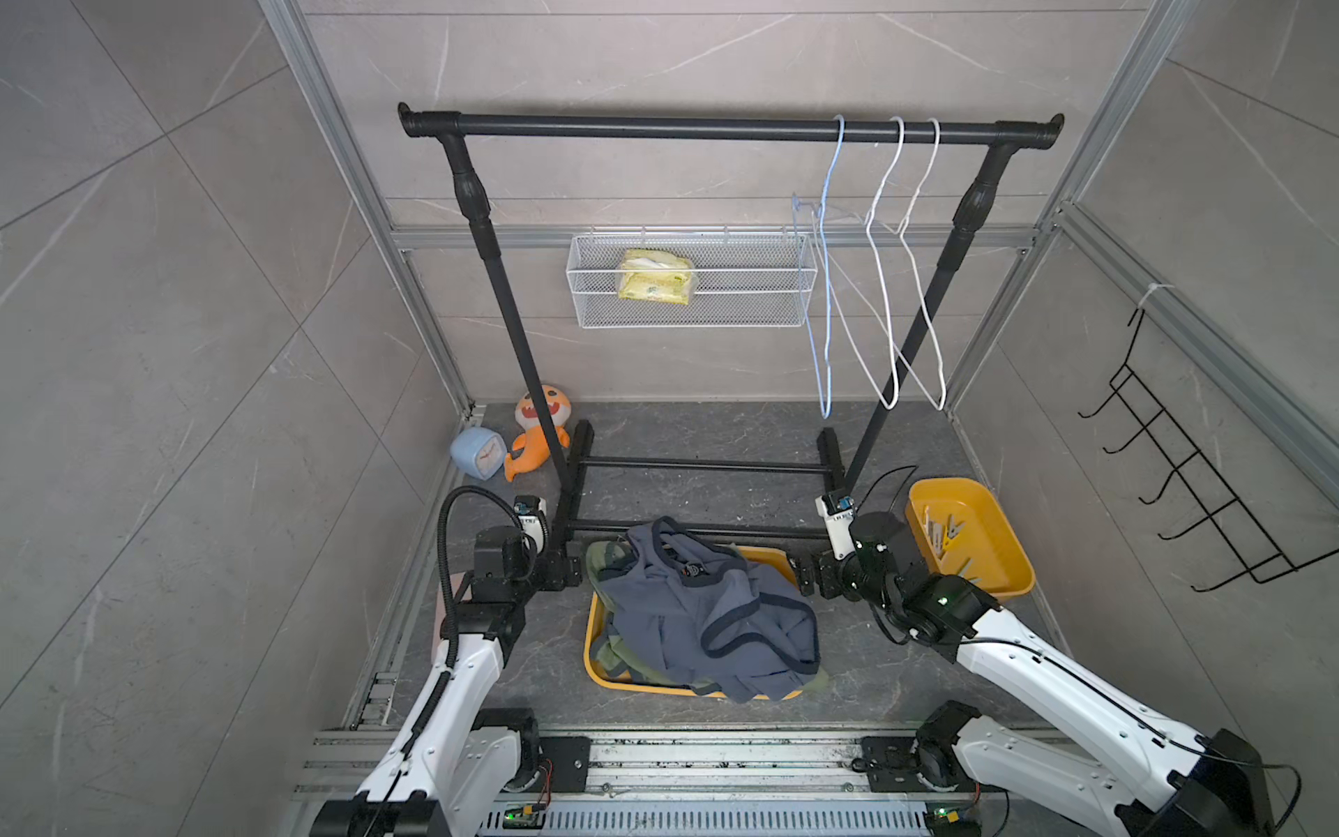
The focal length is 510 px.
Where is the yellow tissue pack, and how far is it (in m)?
(646, 274), 0.879 m
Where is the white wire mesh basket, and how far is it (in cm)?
(632, 281), 88.2 cm
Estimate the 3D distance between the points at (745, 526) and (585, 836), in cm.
56.0
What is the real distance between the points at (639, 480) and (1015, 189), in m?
0.880
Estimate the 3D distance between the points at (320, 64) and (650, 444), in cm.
82.7
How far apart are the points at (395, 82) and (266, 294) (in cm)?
37.4
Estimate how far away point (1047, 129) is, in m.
0.502
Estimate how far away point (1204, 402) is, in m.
0.677
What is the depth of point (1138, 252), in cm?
76.9
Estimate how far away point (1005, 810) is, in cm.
70.1
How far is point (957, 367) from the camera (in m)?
1.192
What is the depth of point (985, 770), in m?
0.606
